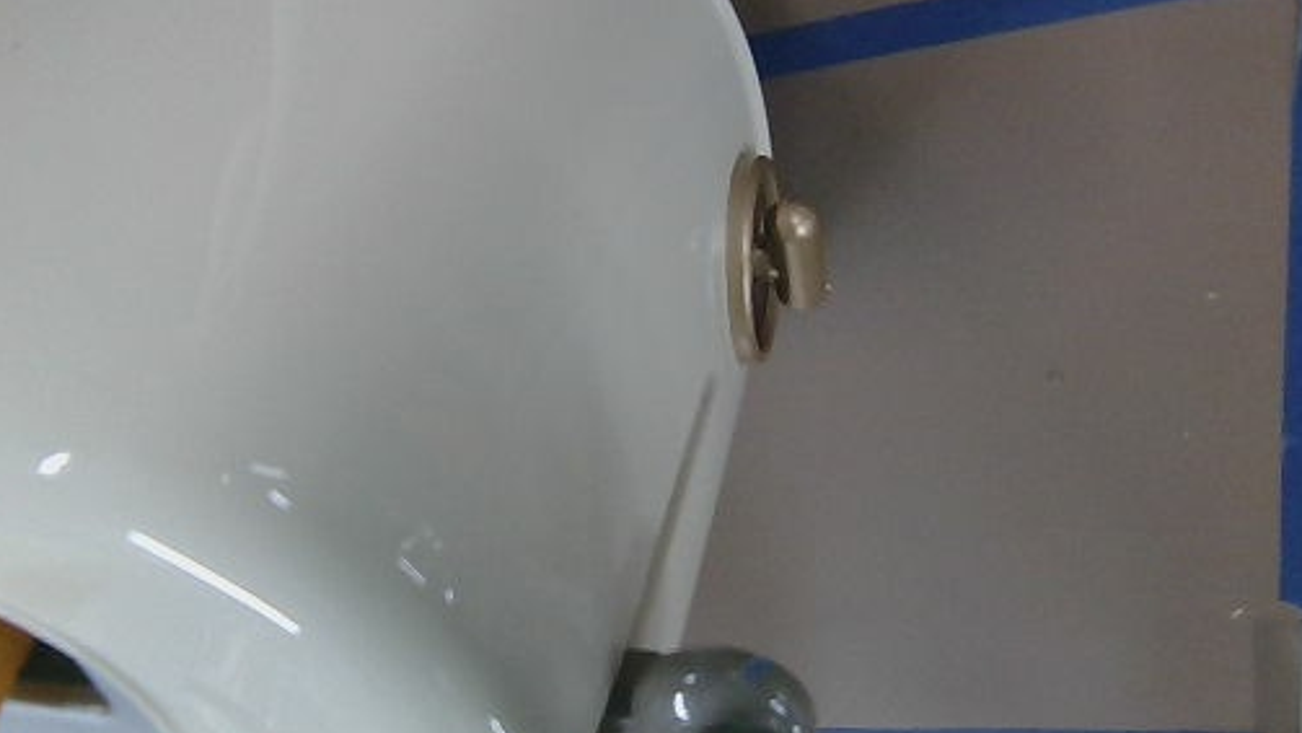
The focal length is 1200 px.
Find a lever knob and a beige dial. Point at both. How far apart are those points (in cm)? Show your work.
Lever knob: pixel (718, 705), depth ≈ 15.2 cm
Beige dial: pixel (764, 262), depth ≈ 21.6 cm
Offset across the image ≈ 6.4 cm
Depth offset = 21.6 − 15.2 = 6.4 cm
Total distance = √(offset across the image² + depth offset²) = √(6.4² + 6.4²) = 9.1 cm
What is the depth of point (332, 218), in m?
0.14
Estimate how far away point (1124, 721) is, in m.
0.37
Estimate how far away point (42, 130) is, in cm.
15.4
